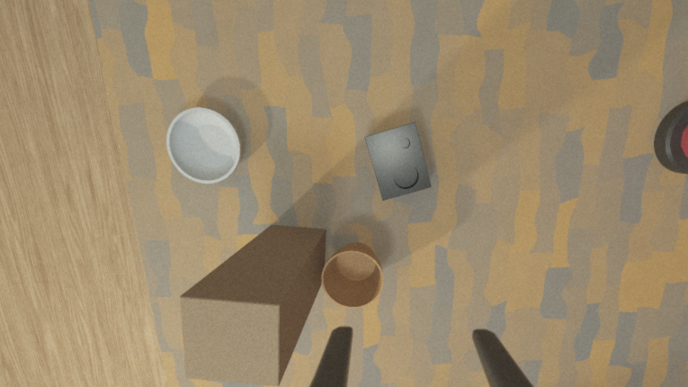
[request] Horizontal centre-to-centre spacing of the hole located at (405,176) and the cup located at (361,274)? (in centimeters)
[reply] 13.8
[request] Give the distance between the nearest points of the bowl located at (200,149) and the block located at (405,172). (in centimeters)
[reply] 15.4
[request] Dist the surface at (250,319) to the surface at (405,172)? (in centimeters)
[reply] 24.4
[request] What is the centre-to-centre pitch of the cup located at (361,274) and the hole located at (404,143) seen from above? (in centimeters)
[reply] 17.2
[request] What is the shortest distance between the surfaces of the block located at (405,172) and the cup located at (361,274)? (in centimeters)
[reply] 6.4
